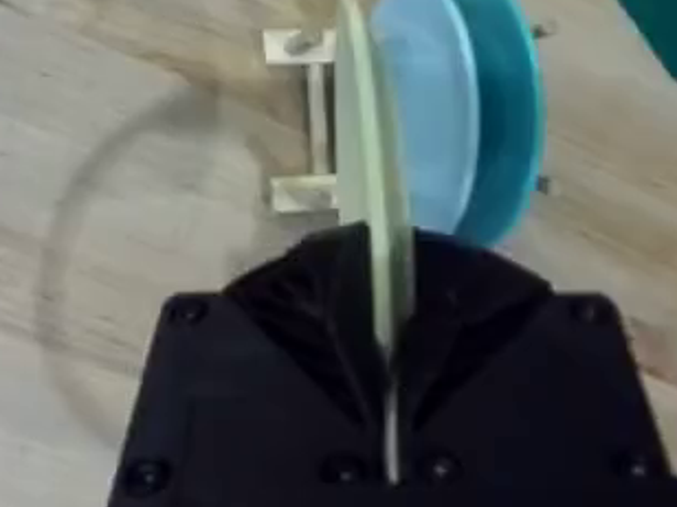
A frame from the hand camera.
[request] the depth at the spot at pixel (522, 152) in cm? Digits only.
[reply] 28.5
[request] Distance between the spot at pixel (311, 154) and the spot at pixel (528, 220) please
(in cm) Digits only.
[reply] 11.8
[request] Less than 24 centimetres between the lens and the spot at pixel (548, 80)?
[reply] no
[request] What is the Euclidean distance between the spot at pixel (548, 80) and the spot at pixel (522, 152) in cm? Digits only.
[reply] 13.6
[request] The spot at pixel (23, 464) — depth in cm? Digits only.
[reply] 37.8
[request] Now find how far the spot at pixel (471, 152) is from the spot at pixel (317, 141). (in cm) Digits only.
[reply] 11.4
